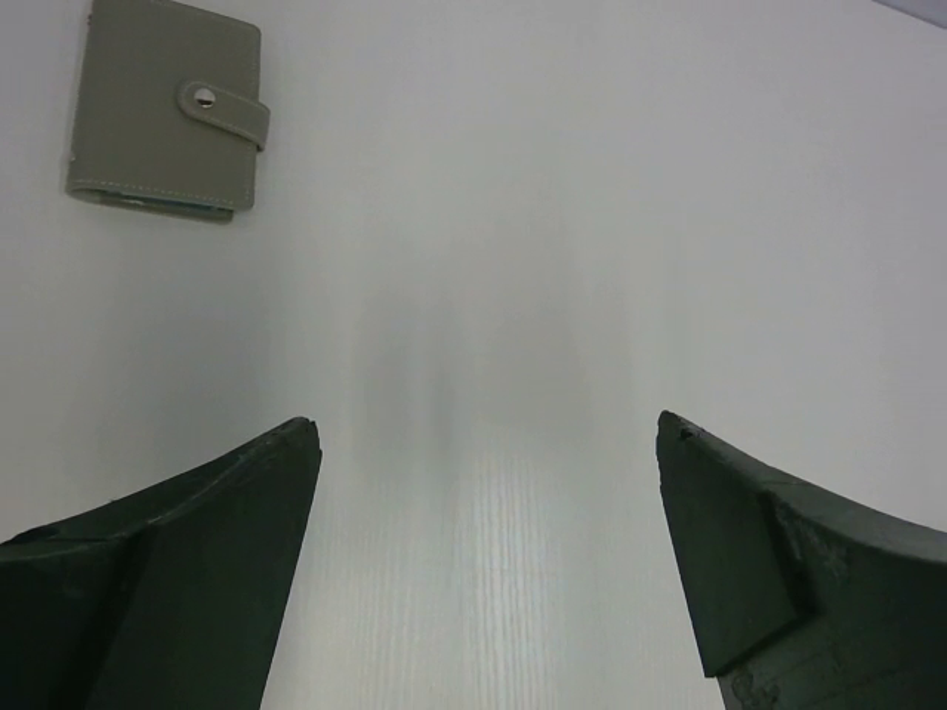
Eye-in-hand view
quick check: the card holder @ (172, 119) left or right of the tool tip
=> left
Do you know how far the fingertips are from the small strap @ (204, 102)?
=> approximately 24.1 centimeters
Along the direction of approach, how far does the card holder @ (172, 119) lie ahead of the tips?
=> approximately 18.4 centimeters
